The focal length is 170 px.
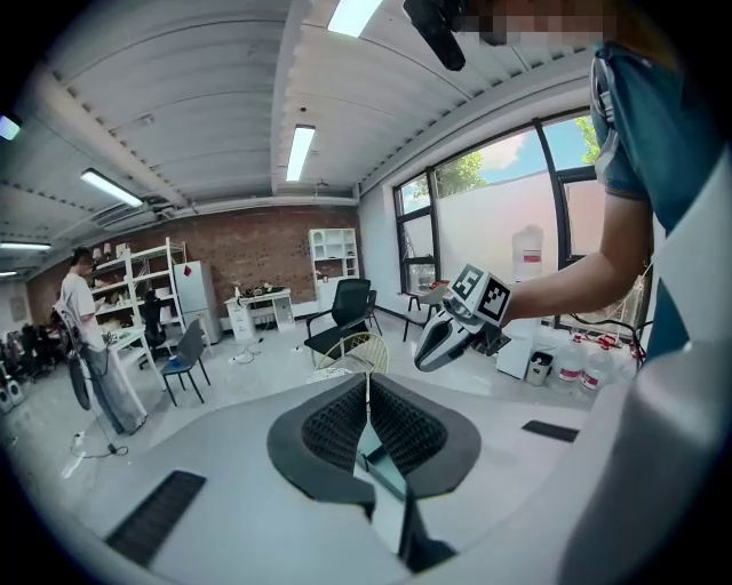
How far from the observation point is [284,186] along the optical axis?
11.125 ft

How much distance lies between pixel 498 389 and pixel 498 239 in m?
1.96

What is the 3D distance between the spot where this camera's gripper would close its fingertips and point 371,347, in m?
2.56

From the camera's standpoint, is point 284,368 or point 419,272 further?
point 419,272

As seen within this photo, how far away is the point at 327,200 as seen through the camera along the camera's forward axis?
373.2 centimetres

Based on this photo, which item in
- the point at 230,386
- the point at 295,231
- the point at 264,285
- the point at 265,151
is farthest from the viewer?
the point at 295,231

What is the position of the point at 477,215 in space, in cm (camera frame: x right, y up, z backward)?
(165.3, 115.7, -226.7)

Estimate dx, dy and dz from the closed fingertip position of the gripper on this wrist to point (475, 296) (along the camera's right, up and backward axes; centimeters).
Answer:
(14.4, 4.5, -11.5)

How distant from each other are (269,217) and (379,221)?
260.4 cm

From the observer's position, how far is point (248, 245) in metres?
3.44

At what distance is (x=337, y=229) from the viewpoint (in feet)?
13.49

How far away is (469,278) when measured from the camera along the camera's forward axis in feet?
0.83

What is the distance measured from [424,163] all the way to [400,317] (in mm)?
3161

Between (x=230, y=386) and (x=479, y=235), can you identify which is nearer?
(x=230, y=386)

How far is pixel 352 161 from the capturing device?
9.485 feet

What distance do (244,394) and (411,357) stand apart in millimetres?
2134

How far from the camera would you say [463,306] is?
26.1 centimetres

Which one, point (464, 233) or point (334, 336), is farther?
point (464, 233)

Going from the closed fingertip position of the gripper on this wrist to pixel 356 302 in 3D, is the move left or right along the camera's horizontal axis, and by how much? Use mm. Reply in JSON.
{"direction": "left", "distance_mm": 153}

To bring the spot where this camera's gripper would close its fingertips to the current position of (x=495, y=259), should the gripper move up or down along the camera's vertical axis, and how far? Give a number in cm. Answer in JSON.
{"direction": "up", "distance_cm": 50.7}

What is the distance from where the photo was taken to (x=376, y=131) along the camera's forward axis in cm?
207.5

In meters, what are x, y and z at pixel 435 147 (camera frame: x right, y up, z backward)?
(1.018, 2.218, -2.125)

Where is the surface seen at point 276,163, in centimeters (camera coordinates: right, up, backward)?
(-150.0, 205.0, -221.2)

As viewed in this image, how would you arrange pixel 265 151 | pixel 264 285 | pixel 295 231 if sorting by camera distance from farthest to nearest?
pixel 295 231 → pixel 264 285 → pixel 265 151

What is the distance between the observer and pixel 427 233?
3.22 metres

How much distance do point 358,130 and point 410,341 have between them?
3397mm

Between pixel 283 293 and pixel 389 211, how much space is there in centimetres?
292.3
